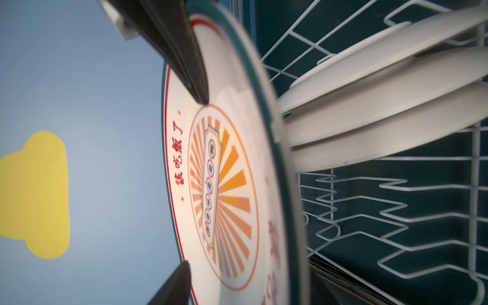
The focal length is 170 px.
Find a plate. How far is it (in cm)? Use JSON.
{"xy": [421, 125], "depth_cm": 8.7}
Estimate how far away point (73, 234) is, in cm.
36.4
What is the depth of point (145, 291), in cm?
41.9
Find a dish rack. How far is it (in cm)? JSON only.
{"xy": [395, 213], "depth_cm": 22.2}
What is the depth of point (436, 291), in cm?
19.1
